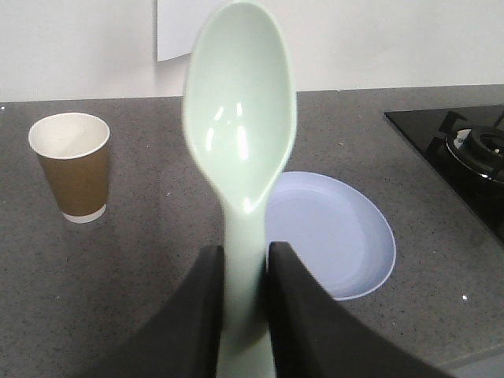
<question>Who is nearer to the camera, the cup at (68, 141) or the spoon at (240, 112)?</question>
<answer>The closer one is the spoon.</answer>
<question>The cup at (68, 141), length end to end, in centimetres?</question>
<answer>I'd guess 14.3cm.</answer>
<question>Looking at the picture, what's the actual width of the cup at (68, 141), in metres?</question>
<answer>Maybe 0.077m.</answer>
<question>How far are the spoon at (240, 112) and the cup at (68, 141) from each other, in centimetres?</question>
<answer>It's about 42.9cm.</answer>
